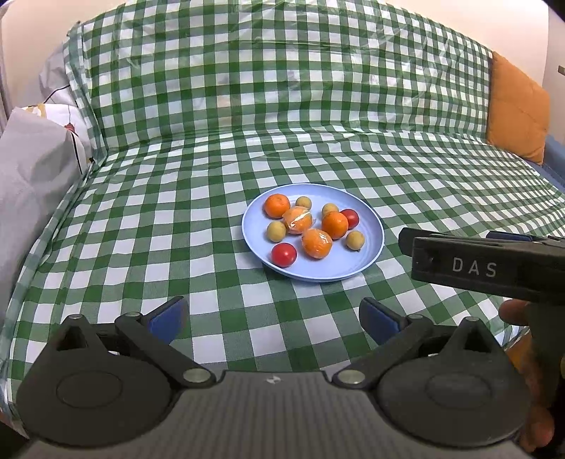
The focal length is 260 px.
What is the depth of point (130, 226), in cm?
37.9
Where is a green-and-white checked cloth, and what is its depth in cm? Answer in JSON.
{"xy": [207, 106], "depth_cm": 58.4}
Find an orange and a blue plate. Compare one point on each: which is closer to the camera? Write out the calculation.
Orange: at (277, 204), depth ~ 38.4 cm
Blue plate: at (342, 263), depth ~ 33.4 cm
Compare the depths: 33.4 < 38.4
Answer: blue plate
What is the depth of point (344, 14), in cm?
51.5
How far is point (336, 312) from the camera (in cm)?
28.3
